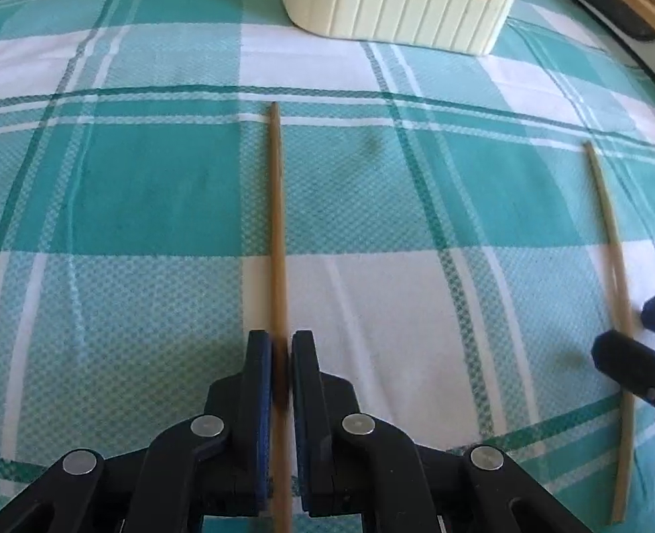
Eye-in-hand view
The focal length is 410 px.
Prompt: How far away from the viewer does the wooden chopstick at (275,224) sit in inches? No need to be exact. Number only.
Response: 6

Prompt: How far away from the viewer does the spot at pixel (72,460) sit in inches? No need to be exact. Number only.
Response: 2

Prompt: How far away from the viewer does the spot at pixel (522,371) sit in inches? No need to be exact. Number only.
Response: 6

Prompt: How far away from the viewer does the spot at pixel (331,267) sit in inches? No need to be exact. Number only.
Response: 6

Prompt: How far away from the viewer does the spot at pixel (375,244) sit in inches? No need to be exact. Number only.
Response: 6

